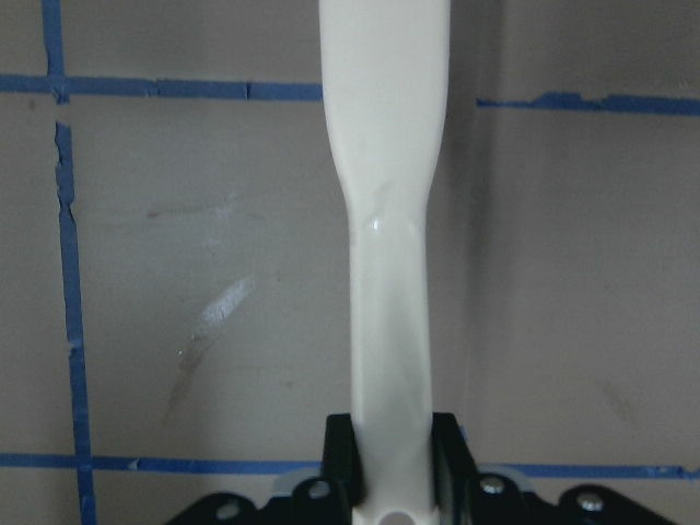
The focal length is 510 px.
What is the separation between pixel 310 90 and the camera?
29.4 centimetres

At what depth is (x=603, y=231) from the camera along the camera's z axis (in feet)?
1.024

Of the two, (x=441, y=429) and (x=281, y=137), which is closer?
(x=441, y=429)

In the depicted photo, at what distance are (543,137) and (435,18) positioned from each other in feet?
0.571

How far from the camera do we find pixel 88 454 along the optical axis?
33.6 cm

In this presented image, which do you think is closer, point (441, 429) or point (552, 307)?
point (441, 429)

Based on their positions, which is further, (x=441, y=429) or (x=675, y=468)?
(x=675, y=468)

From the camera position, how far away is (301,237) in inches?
12.23

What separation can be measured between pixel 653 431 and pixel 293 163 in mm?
293

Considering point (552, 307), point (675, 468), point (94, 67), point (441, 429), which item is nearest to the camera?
point (441, 429)

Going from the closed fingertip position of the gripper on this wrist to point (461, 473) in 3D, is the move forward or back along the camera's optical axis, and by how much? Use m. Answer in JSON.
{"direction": "back", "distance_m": 0.038}

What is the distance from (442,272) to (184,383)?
17.9 cm

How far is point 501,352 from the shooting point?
325 mm

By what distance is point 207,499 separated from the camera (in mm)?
108

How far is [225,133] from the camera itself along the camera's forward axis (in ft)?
0.979

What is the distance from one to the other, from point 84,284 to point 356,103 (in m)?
0.238

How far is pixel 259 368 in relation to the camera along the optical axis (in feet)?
1.069

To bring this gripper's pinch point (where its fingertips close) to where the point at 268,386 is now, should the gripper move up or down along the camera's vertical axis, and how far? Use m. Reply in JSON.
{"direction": "down", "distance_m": 0.022}

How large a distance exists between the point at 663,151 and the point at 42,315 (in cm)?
39.4

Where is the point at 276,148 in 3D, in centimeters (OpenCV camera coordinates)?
(-4.5, -6.7, 30.0)

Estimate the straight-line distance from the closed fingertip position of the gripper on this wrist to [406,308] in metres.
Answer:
0.044

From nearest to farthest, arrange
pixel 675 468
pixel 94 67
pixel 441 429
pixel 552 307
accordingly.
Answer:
pixel 441 429
pixel 94 67
pixel 552 307
pixel 675 468

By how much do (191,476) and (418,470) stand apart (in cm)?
24.2

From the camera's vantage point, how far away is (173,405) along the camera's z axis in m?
0.330

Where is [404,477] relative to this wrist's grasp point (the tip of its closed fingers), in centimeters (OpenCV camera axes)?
(0.3, 0.6, -1.1)

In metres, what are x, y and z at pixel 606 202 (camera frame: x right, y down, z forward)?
(0.154, -0.036, 0.309)

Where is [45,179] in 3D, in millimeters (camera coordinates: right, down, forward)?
(-183, -49, 302)
